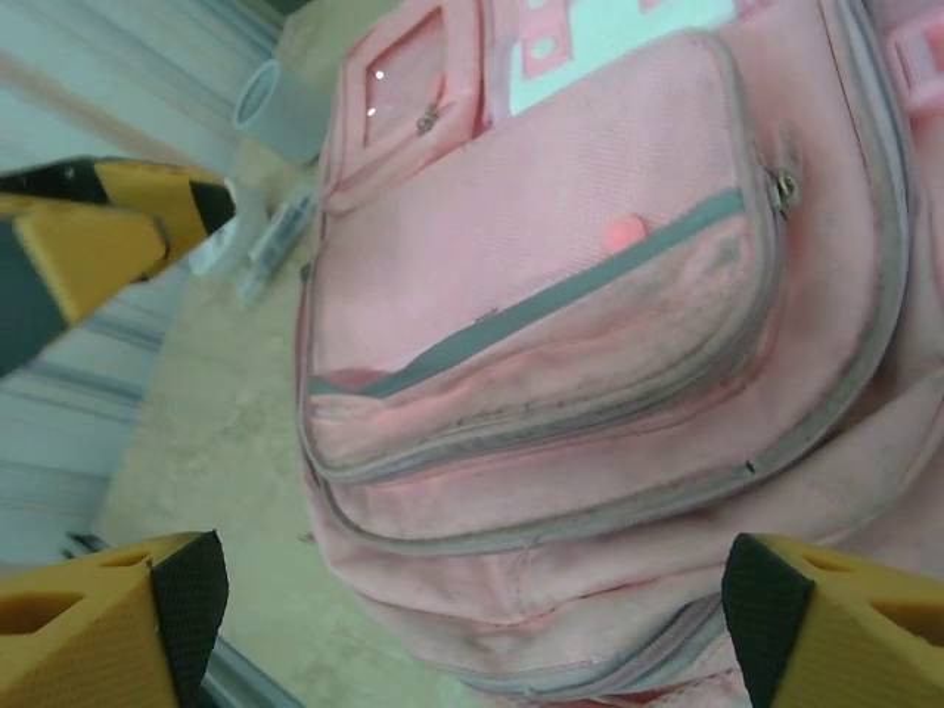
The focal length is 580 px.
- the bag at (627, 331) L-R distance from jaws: 4.4 centimetres right
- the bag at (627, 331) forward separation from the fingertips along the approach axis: 8.5 centimetres
